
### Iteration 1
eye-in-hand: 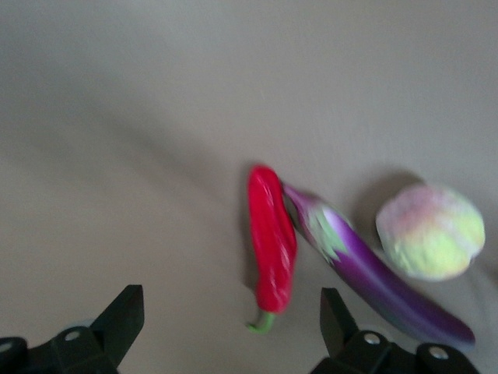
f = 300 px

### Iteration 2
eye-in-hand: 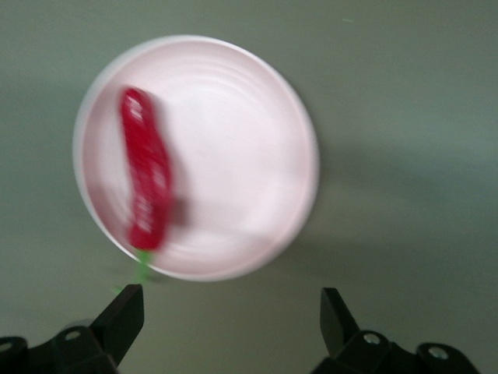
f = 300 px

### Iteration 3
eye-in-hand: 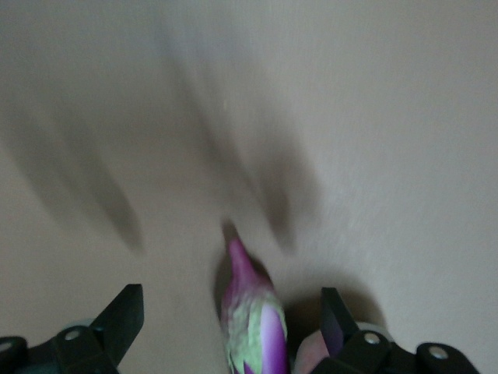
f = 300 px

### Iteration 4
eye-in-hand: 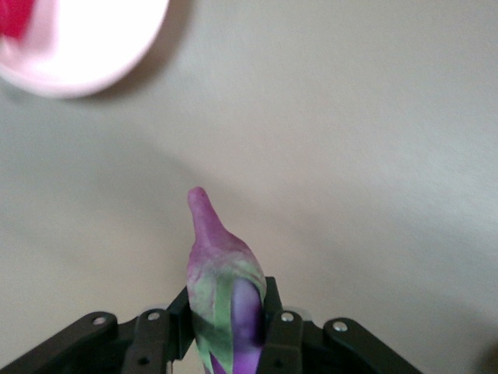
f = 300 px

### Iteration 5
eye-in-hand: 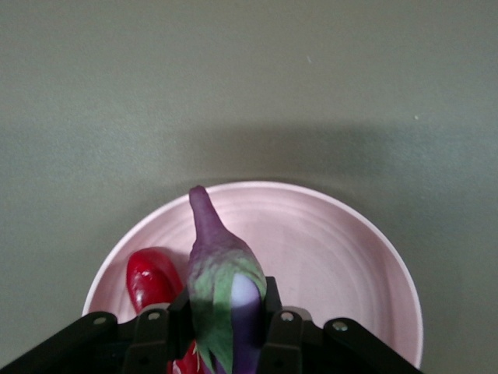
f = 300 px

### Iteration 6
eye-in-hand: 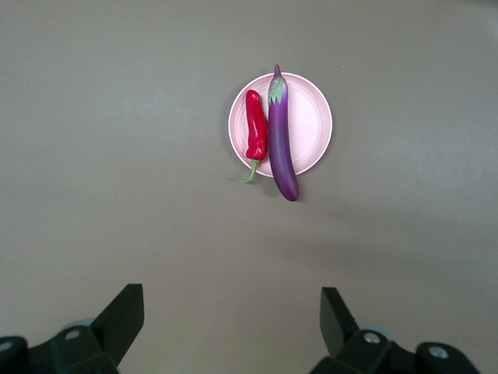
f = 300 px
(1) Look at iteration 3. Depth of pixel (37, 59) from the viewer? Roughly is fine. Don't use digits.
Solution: Fifteen centimetres.
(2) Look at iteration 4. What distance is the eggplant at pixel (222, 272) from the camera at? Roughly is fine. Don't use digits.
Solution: Twelve centimetres.
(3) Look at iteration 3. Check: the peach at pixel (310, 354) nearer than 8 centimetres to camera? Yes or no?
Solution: No.
